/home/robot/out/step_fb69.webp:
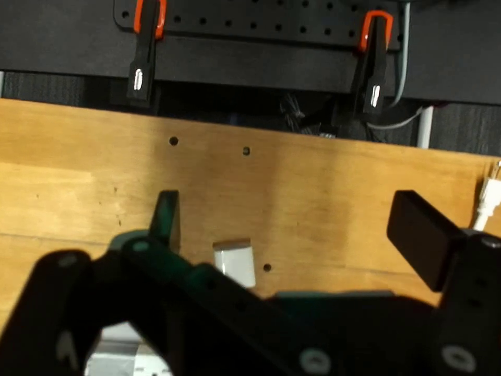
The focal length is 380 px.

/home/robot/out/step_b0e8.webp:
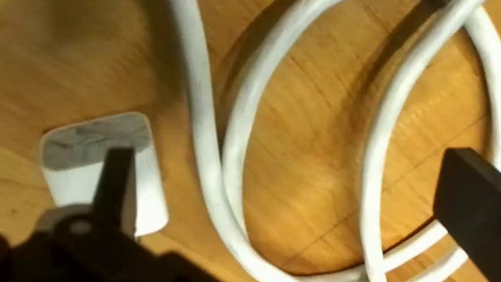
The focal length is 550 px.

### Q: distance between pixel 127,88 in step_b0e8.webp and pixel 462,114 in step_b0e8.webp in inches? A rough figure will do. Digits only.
6

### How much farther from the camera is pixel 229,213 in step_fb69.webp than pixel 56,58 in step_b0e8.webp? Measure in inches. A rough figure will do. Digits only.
9

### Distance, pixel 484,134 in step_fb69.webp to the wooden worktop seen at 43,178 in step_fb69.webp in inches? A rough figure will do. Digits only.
48

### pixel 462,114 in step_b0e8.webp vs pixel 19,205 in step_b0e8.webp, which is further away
pixel 462,114 in step_b0e8.webp

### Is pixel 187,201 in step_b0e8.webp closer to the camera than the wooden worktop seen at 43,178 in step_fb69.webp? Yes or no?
Yes.

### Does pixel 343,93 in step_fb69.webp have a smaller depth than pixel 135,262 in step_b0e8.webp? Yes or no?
No.

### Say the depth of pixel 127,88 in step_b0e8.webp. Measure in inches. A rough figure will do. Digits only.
8

